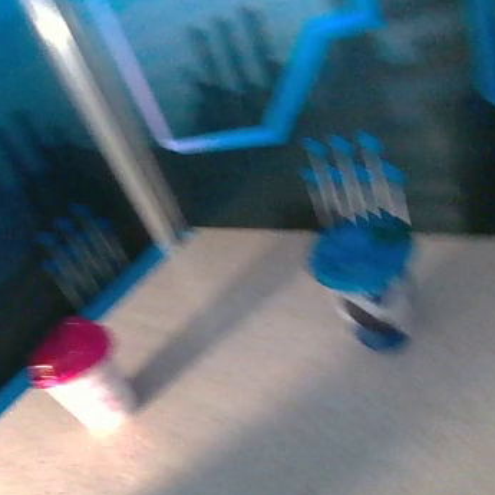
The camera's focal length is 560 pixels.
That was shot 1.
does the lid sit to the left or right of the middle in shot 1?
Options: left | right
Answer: left
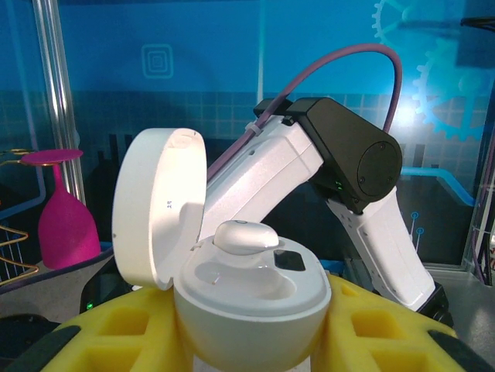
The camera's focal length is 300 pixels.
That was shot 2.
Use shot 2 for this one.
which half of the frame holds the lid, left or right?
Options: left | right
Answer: left
